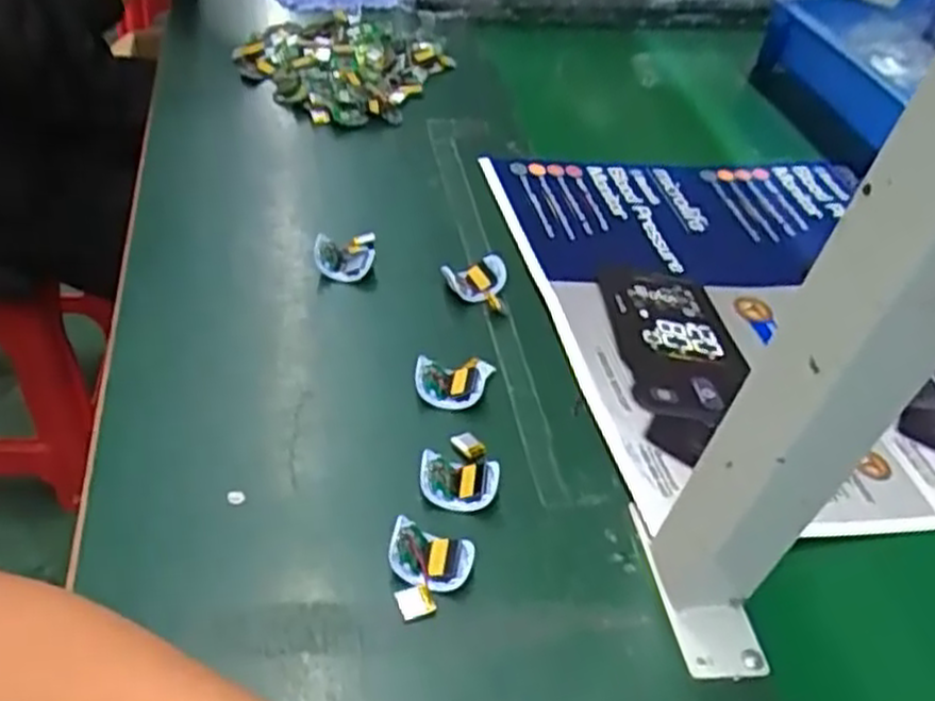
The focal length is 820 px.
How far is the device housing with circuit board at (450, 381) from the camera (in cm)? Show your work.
Edges: (414, 370), (496, 370)
Physical span ~ 5.1 cm
Span in pixels = 496 - 414 = 82 px
Distance from the camera = focal length * physical span / span in pixels = 820 * 5.1 / 82 = 51.0 cm
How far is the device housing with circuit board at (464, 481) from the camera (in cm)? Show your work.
Edges: (419, 481), (499, 481)
Physical span ~ 4.4 cm
Span in pixels = 499 - 419 = 80 px
Distance from the camera = focal length * physical span / span in pixels = 820 * 4.4 / 80 = 45.1 cm
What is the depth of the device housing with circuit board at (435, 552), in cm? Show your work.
Edges: (389, 542), (471, 574)
Physical span ~ 4.5 cm
Span in pixels = sqrt((471 - 389)**2 + (574 - 542)**2) = 88 px
Distance from the camera = focal length * physical span / span in pixels = 820 * 4.5 / 88 = 41.9 cm
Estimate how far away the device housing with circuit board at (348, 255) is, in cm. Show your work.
Edges: (313, 256), (376, 256)
Physical span ~ 4.6 cm
Span in pixels = 376 - 313 = 63 px
Distance from the camera = focal length * physical span / span in pixels = 820 * 4.6 / 63 = 59.9 cm
